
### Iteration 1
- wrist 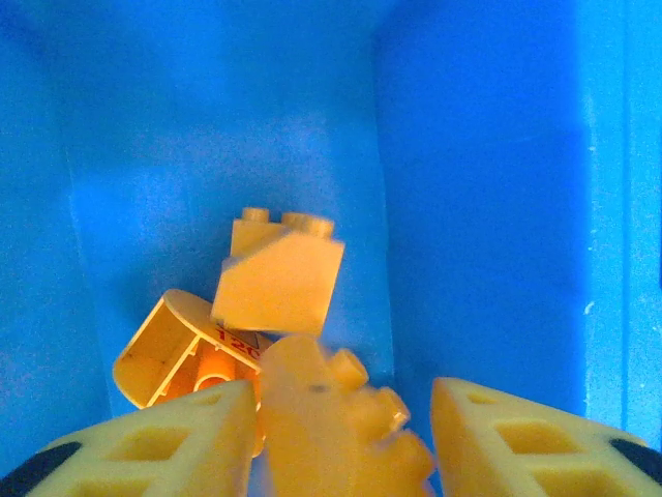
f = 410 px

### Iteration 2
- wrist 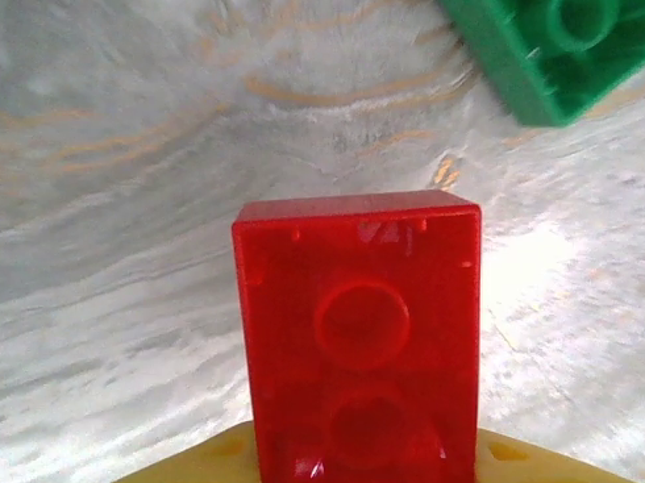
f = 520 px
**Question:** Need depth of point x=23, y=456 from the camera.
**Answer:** 13.1 cm

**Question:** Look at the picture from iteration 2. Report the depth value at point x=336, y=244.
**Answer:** 6.7 cm

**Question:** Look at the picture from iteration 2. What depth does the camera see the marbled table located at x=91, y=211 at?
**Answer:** 12.0 cm

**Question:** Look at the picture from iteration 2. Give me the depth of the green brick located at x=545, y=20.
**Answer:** 9.8 cm

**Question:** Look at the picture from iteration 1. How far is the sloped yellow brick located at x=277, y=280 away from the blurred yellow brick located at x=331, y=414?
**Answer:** 4.3 cm

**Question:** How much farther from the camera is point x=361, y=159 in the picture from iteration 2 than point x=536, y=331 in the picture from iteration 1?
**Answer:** 2.3 cm

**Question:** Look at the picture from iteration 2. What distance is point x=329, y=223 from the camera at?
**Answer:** 6.6 cm

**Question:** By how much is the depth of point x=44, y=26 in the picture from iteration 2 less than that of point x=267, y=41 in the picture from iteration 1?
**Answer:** 5.4 cm

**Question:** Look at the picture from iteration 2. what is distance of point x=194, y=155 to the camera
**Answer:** 11.9 cm

